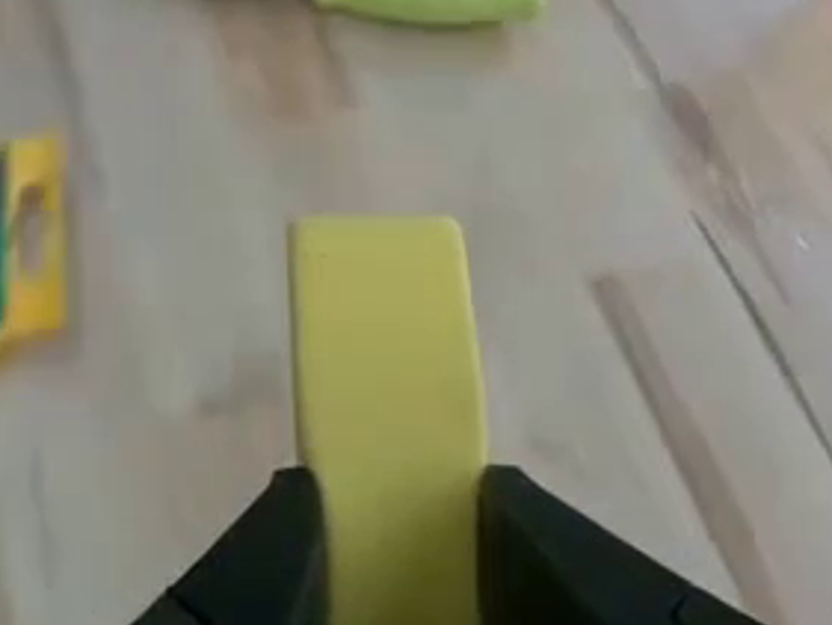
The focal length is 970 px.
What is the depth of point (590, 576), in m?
0.080
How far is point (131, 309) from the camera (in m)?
0.275
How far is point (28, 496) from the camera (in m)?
0.248
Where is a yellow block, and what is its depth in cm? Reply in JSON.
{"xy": [383, 472], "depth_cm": 10.9}
